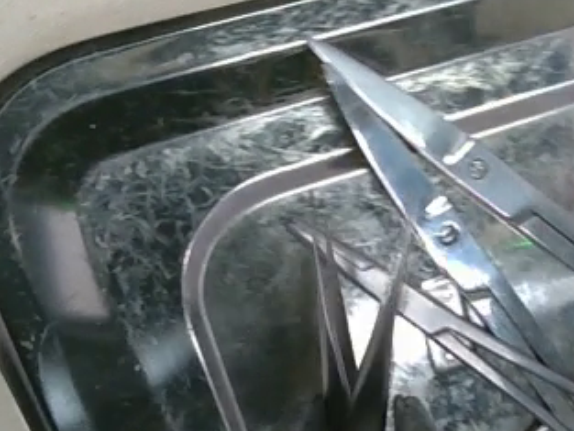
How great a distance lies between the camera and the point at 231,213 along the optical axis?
0.158 metres

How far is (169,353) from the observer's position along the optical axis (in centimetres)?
16.1

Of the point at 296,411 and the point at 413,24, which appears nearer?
the point at 296,411

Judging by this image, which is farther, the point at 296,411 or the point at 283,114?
the point at 283,114

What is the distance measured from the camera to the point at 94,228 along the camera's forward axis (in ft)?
0.506

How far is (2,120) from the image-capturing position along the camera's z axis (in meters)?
0.147

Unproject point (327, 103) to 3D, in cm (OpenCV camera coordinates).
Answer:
(0.9, -2.4, 15.9)

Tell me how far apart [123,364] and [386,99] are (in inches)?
3.18

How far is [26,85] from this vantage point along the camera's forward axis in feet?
0.482

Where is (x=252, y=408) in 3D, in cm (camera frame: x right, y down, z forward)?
(-0.8, 4.5, 16.6)

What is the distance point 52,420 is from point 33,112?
6.4cm

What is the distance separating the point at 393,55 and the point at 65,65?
66 mm

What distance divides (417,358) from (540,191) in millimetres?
51

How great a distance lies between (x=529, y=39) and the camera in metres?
0.163

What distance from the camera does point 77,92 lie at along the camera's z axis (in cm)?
14.9

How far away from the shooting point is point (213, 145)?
0.156 meters

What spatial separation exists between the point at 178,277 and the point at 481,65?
0.083m

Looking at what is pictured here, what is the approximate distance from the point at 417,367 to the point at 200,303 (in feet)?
0.179

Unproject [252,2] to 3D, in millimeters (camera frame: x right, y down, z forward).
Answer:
(-6, -43, 152)

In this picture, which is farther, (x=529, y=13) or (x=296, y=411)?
(x=529, y=13)

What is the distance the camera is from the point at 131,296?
0.157 metres
